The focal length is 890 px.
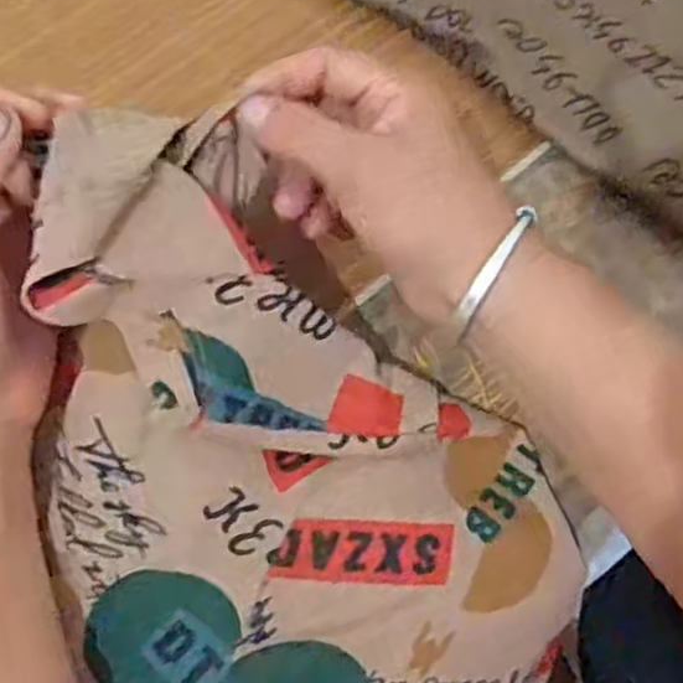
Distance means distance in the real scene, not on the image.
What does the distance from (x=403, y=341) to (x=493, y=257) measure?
0.284ft

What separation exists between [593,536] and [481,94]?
0.661ft

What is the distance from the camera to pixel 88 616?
339 millimetres

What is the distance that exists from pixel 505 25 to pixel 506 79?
2.6 centimetres

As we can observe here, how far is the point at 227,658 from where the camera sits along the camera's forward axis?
33.1 centimetres

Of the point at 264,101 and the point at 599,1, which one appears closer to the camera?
the point at 264,101

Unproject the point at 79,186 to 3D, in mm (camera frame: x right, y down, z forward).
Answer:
(-83, -50, 292)

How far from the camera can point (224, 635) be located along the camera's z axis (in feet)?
1.095

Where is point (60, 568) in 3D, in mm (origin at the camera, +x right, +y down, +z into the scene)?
(-100, 80, 336)

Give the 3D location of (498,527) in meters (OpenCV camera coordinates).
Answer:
(0.062, 0.072, 0.350)

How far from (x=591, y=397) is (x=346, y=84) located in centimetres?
14.6

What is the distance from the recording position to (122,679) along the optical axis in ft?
1.111

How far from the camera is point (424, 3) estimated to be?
404 millimetres

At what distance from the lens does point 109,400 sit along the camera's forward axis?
329 mm

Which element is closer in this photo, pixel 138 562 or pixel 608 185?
pixel 138 562

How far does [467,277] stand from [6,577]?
183 millimetres

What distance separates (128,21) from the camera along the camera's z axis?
429mm

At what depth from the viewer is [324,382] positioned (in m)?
0.349

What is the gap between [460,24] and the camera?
399 millimetres

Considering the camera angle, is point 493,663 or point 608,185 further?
point 608,185

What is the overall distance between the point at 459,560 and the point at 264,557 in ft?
0.239
